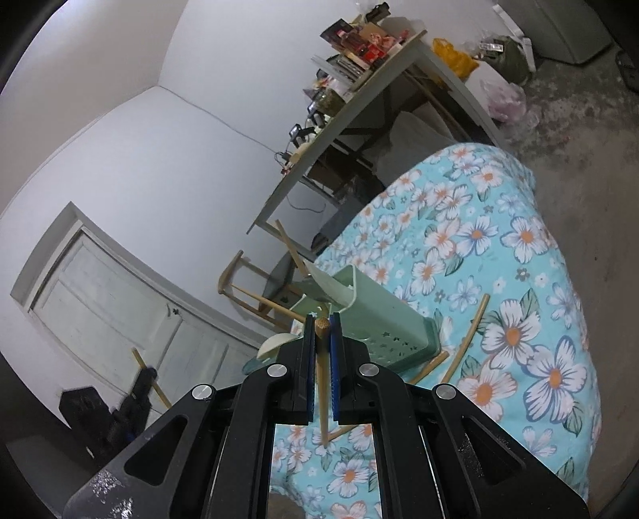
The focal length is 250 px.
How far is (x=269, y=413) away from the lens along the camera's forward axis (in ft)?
0.202

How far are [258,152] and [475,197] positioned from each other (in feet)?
7.600

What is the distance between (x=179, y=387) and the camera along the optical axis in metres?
1.277

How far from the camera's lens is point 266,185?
209.2cm

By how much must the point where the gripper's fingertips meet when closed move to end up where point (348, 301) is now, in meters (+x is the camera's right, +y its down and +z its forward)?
(0.017, -0.003, 0.080)

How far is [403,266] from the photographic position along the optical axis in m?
0.384

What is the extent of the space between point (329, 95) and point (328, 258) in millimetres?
783

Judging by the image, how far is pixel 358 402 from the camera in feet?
0.223

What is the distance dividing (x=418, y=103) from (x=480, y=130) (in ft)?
1.404

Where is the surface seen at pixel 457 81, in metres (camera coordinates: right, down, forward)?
(0.386, -0.536, 0.501)

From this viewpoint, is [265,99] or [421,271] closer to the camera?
[421,271]

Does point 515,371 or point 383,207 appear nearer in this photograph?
point 515,371

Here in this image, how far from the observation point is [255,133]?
2.140 m

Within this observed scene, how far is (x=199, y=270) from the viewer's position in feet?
4.828

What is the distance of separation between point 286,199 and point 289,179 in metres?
1.223

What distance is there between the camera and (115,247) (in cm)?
121.0

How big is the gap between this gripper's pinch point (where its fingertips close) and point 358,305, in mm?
81

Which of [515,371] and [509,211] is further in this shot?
[509,211]

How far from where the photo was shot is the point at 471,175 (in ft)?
1.129

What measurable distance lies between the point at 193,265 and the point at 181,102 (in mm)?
1898

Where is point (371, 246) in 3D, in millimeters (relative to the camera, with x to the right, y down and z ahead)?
(96, -35, 518)

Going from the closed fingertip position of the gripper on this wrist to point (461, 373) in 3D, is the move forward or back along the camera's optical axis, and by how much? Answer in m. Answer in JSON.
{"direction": "forward", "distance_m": 0.075}

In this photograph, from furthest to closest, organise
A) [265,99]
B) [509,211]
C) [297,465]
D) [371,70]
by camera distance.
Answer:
[265,99] → [371,70] → [297,465] → [509,211]

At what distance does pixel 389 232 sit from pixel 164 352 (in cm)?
162.9

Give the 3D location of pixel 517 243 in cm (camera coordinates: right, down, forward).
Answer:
(21.9, -2.2, 21.9)

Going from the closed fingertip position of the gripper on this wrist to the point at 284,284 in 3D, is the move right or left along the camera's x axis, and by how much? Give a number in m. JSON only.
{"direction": "left", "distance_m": 0.224}

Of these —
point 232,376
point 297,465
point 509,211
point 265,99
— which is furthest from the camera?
point 265,99
